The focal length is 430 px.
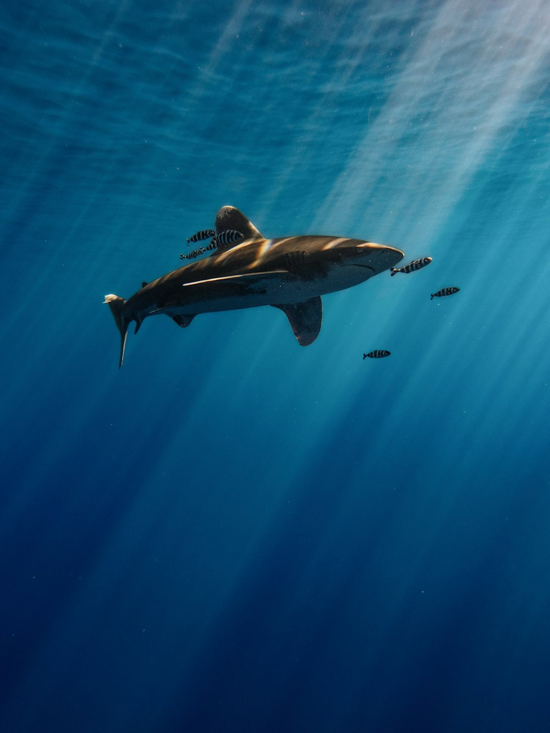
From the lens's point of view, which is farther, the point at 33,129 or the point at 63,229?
the point at 63,229

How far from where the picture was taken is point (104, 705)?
13.4 m

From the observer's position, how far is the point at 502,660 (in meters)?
13.0

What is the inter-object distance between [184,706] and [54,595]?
10.0 metres

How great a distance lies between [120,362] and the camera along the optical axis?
709cm

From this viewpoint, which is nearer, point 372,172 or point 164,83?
point 164,83

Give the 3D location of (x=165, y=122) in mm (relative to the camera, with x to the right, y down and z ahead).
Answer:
(-3972, -8820, 15586)

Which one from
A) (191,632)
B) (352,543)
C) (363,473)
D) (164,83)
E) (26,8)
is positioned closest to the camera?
(26,8)

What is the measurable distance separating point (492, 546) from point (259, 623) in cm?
1067

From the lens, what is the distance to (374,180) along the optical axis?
2312 cm

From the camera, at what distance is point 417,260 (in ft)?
23.8

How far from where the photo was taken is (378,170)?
2175 centimetres

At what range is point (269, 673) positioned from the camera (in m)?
13.8

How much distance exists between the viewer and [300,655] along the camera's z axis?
14133 mm

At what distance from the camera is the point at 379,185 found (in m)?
24.0

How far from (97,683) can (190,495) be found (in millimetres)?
13860

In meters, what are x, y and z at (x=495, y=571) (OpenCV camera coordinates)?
(8.83, 8.20, 17.22)

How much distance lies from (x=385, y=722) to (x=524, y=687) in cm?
411

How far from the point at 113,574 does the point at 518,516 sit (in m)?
20.1

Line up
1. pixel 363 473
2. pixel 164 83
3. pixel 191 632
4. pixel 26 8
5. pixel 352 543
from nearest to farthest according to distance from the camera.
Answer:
pixel 26 8, pixel 164 83, pixel 191 632, pixel 352 543, pixel 363 473

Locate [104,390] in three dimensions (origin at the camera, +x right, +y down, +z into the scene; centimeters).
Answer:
(-3126, 444, 7906)

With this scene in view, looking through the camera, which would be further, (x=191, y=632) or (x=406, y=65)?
(x=191, y=632)

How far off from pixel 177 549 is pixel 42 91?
19712mm
